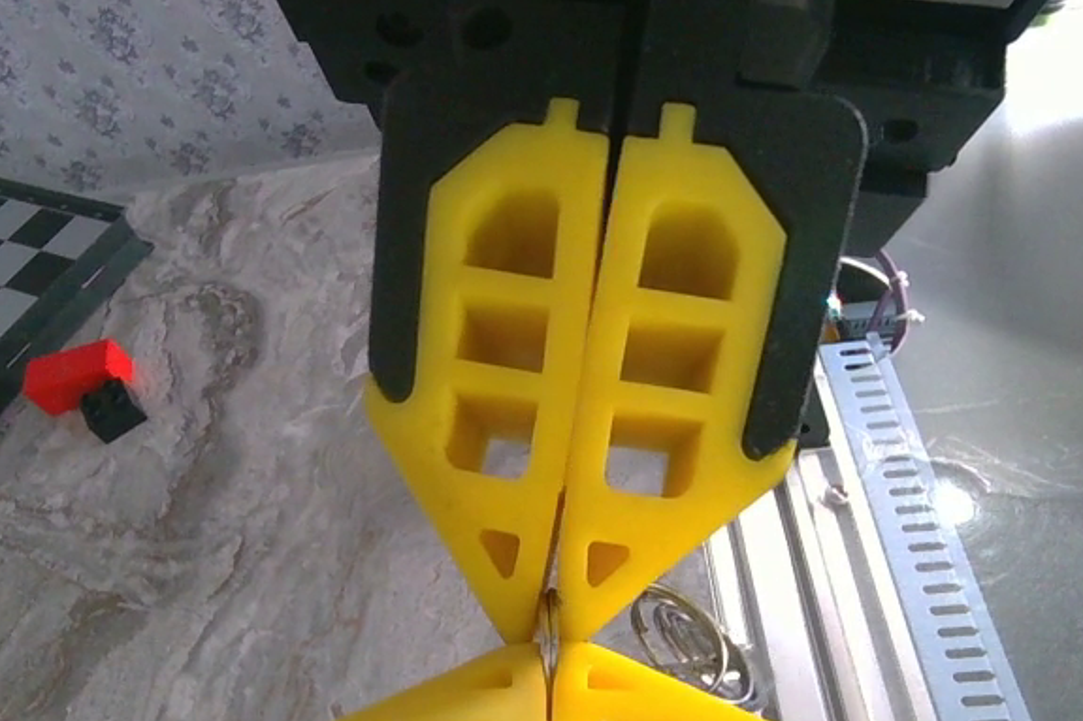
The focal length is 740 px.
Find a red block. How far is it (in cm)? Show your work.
Location: (61, 377)
Edge pixels: (69, 348), (82, 393)
Size in pixels = √((82 - 69)² + (393 - 348)²) = 47 px
Real size ≈ 3.4 cm
Distance from the camera = focal length · real size / size in pixels = 740 · 3.4 / 47 = 53.5 cm
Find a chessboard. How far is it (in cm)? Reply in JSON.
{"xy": [23, 260], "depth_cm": 55.9}
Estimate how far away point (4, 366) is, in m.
0.52
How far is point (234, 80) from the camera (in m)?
0.67
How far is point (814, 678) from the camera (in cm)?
35.5
